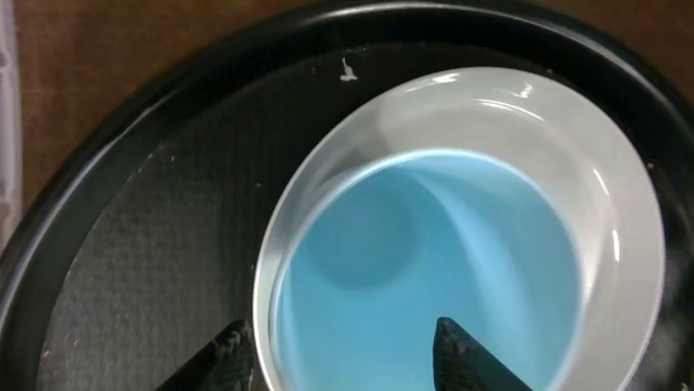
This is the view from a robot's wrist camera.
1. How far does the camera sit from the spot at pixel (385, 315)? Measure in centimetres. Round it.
Relative to the camera, the spot at pixel (385, 315) sits at a depth of 19 cm.
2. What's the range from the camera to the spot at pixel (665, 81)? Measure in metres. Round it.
The spot at pixel (665, 81) is at a depth of 0.18 m.
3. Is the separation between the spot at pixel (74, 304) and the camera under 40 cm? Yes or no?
yes
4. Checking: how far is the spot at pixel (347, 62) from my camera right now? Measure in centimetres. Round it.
The distance between the lens and the spot at pixel (347, 62) is 17 cm.
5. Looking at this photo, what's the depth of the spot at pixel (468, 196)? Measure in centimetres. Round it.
In camera coordinates, the spot at pixel (468, 196) has a depth of 19 cm.
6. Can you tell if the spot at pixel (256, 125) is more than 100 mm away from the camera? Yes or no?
yes
